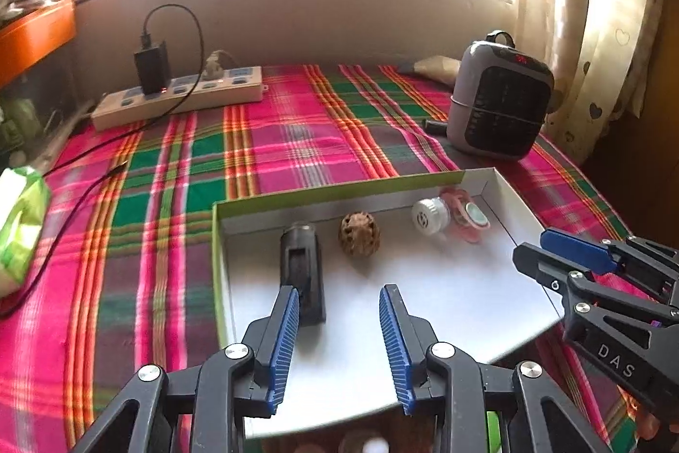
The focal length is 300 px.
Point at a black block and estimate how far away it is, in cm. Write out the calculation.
Position in the image: (302, 271)
Opposite edges: (280, 276), (322, 273)
Size in the image = √((322 − 280)² + (276 − 273)²) = 42 px
Real size ≈ 2.5 cm
Distance from the camera = focal length × real size / size in the image = 300 × 2.5 / 42 = 17.9 cm
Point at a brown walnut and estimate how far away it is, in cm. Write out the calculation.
Position in the image: (360, 234)
Opposite edges: (355, 212), (363, 258)
Size in the image = √((363 − 355)² + (258 − 212)²) = 47 px
Real size ≈ 3.1 cm
Distance from the camera = focal length × real size / size in the image = 300 × 3.1 / 47 = 19.8 cm
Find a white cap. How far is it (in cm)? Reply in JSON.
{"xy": [430, 216], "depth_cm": 21.6}
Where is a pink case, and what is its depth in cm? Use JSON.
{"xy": [466, 218], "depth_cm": 22.4}
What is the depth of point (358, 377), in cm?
15.5
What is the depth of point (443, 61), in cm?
45.5
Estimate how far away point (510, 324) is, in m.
0.18
